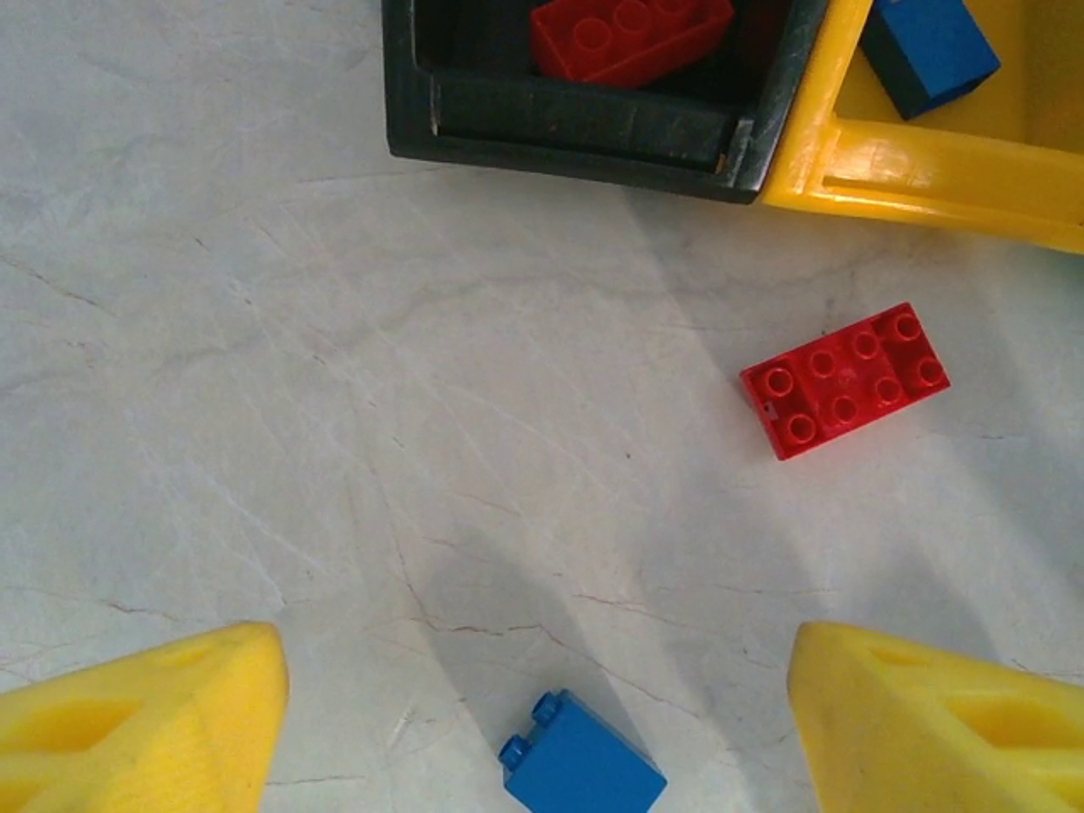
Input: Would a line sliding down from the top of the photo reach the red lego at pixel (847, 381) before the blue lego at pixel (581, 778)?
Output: yes
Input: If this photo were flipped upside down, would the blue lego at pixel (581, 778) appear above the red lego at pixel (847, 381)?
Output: yes
